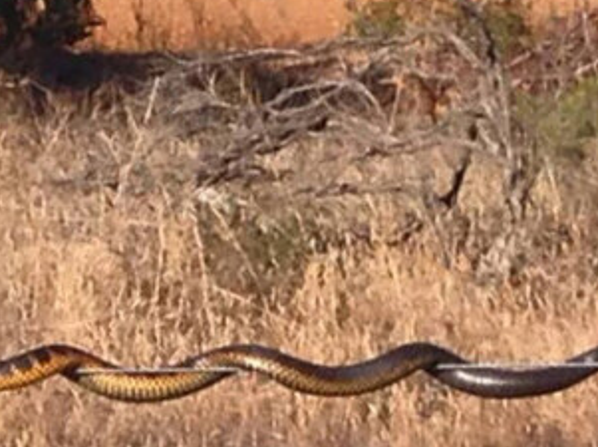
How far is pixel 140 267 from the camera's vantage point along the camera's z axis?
897 cm

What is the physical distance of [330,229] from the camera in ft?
30.7

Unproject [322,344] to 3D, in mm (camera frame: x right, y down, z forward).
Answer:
(88, 447, 8267)

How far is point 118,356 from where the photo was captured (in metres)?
8.17

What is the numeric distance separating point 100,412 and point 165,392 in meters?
1.63

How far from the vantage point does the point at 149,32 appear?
18.0m

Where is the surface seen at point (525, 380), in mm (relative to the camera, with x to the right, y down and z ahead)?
(638, 442, 6322)

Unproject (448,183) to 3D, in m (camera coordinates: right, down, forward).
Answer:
(0.67, -0.18, 10.08)

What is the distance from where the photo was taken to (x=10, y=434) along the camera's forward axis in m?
7.62

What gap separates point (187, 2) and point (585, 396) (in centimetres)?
1179

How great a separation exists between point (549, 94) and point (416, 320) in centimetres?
329

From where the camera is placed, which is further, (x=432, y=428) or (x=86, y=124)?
(x=86, y=124)

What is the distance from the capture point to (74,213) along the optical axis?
31.4 feet

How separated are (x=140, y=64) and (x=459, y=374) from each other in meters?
10.4

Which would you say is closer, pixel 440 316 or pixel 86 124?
pixel 440 316

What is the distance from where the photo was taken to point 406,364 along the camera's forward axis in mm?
6239

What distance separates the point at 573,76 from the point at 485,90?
1919 millimetres

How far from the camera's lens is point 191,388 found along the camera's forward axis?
6.13 metres

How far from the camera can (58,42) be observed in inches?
637

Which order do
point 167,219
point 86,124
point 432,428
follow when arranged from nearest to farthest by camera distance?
point 432,428 → point 167,219 → point 86,124

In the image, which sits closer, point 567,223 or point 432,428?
point 432,428

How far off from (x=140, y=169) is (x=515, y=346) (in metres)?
2.21

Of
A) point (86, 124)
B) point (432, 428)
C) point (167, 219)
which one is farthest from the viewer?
point (86, 124)
